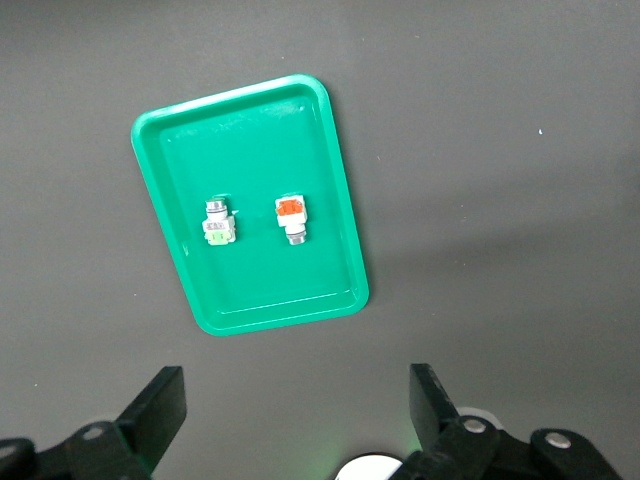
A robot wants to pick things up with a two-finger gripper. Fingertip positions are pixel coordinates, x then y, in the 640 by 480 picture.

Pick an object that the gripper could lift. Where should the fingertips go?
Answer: [[201, 219], [241, 218]]

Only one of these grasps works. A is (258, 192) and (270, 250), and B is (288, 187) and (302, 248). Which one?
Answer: B

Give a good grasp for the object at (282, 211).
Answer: [[274, 221], [315, 215]]

